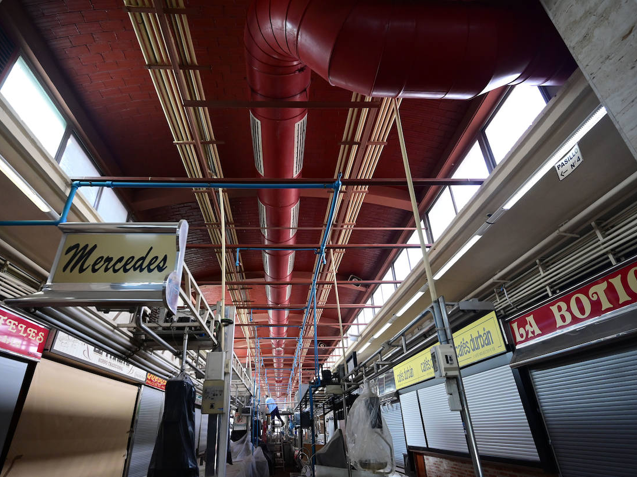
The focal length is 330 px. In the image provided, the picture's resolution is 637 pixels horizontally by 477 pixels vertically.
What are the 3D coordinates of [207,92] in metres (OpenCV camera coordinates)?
(-1.94, -2.54, 5.53)

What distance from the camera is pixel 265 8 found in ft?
10.2

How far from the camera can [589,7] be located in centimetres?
207

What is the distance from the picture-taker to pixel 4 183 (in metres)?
3.22

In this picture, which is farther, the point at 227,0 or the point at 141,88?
the point at 141,88

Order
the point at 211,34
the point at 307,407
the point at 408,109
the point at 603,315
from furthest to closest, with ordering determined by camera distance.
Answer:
1. the point at 307,407
2. the point at 408,109
3. the point at 211,34
4. the point at 603,315

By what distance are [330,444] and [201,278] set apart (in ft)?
22.3

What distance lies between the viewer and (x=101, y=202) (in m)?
5.48

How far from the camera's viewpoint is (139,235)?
272cm

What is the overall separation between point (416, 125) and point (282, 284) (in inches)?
185

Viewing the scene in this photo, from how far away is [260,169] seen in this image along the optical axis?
536 cm

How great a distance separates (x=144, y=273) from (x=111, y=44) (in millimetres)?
4198

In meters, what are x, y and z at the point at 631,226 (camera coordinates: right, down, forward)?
(3.31, -0.13, 3.77)

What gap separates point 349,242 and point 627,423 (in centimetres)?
671

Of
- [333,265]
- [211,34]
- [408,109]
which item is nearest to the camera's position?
[211,34]

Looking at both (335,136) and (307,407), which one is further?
(307,407)

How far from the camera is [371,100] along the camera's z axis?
4.38 meters

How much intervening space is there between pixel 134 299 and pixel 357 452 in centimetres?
360

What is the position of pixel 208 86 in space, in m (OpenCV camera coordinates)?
(-1.89, -2.59, 5.44)

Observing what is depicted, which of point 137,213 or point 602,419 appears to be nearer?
point 602,419

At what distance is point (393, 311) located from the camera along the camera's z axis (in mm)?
8150

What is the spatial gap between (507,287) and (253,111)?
4.78m

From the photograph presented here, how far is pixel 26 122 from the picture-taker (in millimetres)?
3828
